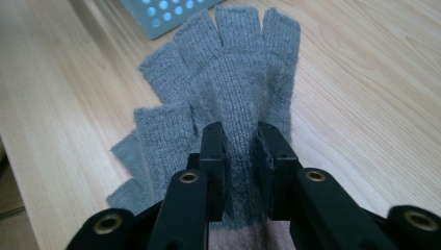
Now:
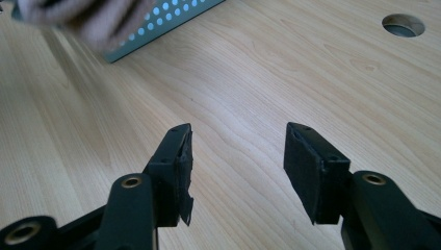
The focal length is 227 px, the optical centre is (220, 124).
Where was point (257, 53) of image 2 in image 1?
[325, 43]
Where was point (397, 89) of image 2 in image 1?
out of view
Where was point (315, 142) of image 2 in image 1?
on the gripper
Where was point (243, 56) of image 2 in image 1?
[309, 45]
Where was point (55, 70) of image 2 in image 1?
[87, 44]
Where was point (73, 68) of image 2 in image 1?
[108, 43]
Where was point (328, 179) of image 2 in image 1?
on the gripper
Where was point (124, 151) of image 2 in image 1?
hidden
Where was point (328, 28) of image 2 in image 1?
[411, 16]
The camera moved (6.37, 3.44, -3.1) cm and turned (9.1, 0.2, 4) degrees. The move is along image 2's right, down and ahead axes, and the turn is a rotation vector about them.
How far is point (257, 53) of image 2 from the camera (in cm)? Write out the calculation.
Same point in image 1: (325, 43)
Lens distortion: small
Without the rotation = (325, 43) rotated by (-9.1, -0.2, -4) degrees = (315, 75)
Shift in x = 315 − 257 = 58 px
Pixels from centre = 315 − 220 = 95 px
Depth = (focal length × move right − pixels from centre × move ahead) / shift = (227 × 6.37 − 95 × (-3.1)) / 58 = (1445.99 − (-294.5)) / 58 = 1740.49 / 58 = 30.0 cm
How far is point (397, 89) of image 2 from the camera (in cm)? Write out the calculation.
Same point in image 1: out of view, so can't triangulate
Depth by eye ≈ 25.0 cm
